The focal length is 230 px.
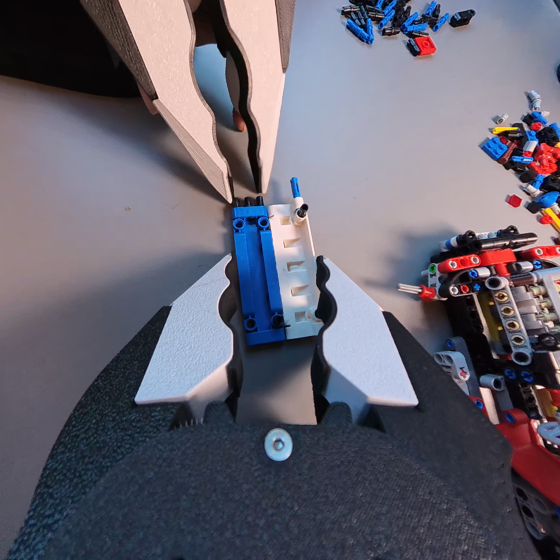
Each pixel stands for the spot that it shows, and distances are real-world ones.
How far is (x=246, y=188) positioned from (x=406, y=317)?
0.470 ft

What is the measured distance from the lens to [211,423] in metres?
0.056

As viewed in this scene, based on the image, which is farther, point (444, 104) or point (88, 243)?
point (444, 104)

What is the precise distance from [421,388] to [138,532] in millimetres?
68

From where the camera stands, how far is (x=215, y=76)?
186 mm

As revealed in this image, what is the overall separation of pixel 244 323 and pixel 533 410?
0.163 meters

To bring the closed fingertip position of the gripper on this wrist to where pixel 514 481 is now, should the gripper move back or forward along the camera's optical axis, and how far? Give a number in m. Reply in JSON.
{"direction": "back", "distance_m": 0.026}

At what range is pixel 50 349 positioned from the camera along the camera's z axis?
0.130 meters

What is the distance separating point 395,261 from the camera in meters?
0.169

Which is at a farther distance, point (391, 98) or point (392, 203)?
point (391, 98)

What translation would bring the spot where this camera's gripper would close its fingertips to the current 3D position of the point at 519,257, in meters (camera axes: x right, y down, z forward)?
(0.163, -0.001, 0.008)

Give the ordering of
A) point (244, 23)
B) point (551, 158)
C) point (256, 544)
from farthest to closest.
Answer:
point (551, 158)
point (244, 23)
point (256, 544)

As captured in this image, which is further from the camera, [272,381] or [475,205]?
[475,205]

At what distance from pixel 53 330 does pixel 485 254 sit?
0.260 metres

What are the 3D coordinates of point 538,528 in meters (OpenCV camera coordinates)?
(0.133, 0.128, 0.121)

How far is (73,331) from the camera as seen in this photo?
13.4 cm

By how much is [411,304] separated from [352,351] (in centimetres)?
11.1

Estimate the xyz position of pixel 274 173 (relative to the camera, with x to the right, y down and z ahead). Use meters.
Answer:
(-0.004, -0.078, 0.173)

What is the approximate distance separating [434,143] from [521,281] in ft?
0.424

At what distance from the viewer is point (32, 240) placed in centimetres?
14.2

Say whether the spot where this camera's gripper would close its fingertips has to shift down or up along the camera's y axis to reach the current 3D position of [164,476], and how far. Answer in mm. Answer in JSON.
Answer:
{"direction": "down", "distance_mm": 52}

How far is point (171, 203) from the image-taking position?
15.8cm

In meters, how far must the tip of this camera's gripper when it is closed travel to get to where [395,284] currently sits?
0.084

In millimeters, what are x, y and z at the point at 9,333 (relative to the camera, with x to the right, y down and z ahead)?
(-149, 29, 129)

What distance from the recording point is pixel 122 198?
0.508 feet

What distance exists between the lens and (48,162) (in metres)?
0.154

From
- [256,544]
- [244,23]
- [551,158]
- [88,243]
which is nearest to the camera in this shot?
[256,544]
